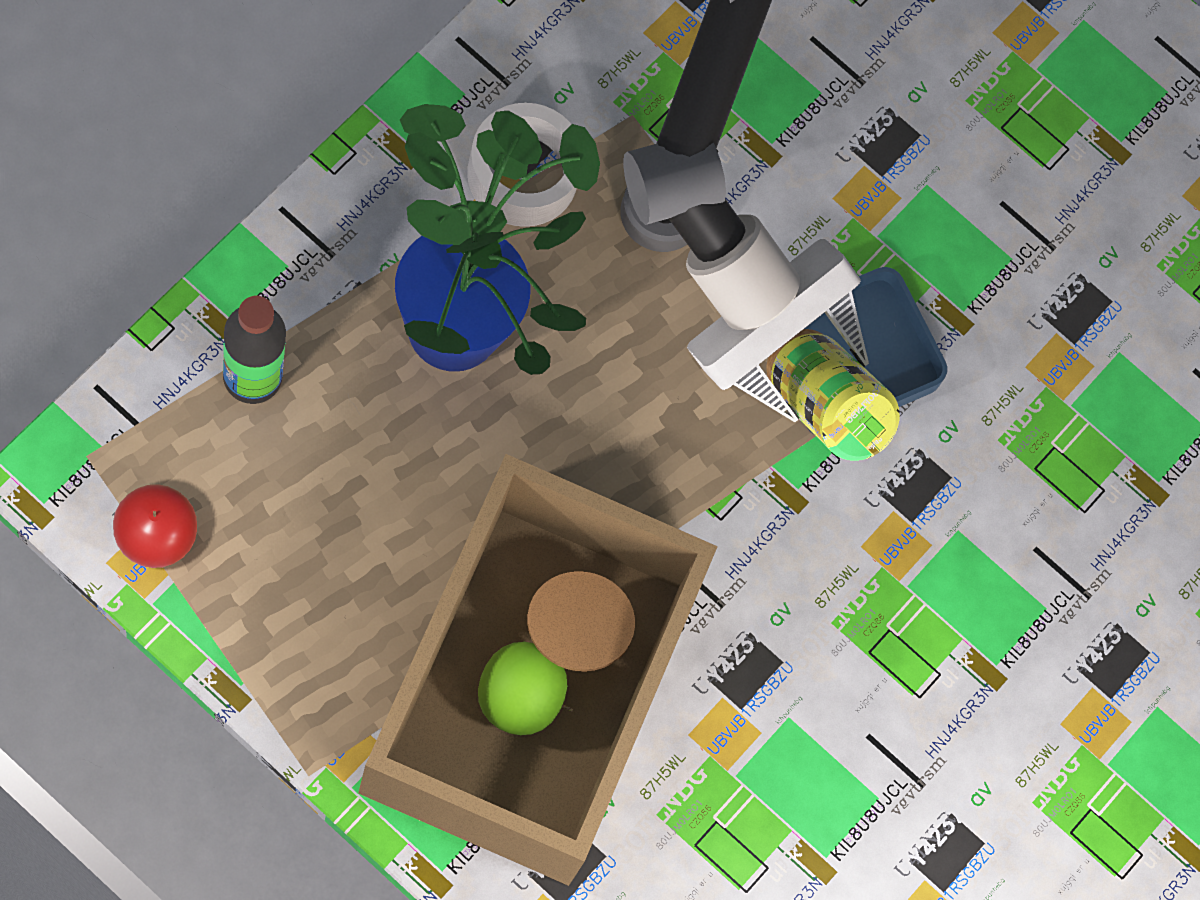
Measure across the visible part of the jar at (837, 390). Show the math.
Actual size ≈ 6.5 cm
Edge pixels: (805, 423), (862, 366)
Size in the image = √((862 − 805)² + (423 − 366)²) = 81 px
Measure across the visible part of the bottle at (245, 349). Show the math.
Actual size ≈ 5.2 cm
Edge pixels: (224, 348), (284, 351)
Size in the image = √((284 − 224)² + (351 − 348)²) = 60 px
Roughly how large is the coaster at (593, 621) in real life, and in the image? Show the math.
Actual size ≈ 9.3 cm
Edge pixels: (527, 621), (634, 621)
Size in the image = 634 − 527 = 107 px
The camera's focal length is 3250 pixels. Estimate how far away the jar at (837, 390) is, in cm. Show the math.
Distance = focal length × actual size ÷ size in the image = 3250 × 6.5 ÷ 81 = 260.8 cm
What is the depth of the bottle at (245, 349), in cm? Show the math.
Distance = focal length × actual size ÷ size in the image = 3250 × 5.2 ÷ 60 = 281.7 cm
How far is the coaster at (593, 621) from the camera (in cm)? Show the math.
Distance = focal length × actual size ÷ size in the image = 3250 × 9.3 ÷ 107 = 282.5 cm
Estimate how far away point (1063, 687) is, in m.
2.934
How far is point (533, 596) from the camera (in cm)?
282.9
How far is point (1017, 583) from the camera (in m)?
2.958
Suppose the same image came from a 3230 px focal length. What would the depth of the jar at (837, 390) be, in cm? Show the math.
Distance = focal length × actual size ÷ size in the image = 3230 × 6.5 ÷ 81 = 259.2 cm
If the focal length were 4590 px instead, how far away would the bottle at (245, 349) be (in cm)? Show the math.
Distance = focal length × actual size ÷ size in the image = 4590 × 5.2 ÷ 60 = 397.8 cm
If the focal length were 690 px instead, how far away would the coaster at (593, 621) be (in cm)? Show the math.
Distance = focal length × actual size ÷ size in the image = 690 × 9.3 ÷ 107 = 60.0 cm
